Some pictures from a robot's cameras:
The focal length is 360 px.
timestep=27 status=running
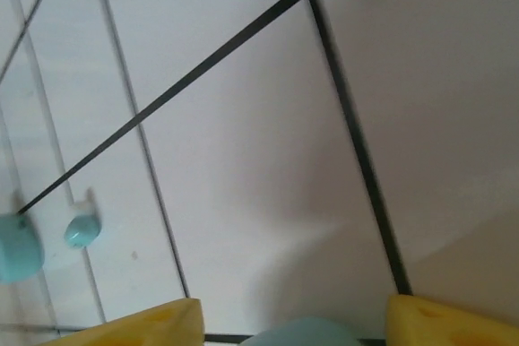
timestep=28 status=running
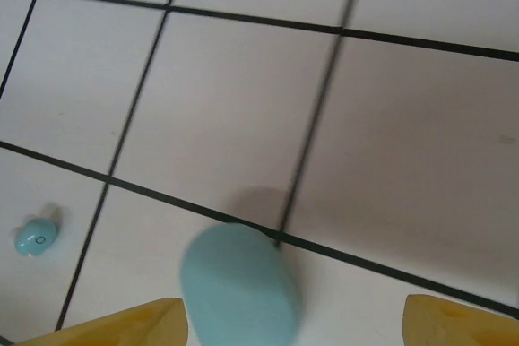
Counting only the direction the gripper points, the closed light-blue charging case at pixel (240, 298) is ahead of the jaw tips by 1.3in.
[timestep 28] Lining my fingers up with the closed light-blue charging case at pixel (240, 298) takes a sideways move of 0.8in to the left.
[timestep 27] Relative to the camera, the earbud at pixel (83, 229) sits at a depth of 7.5in.
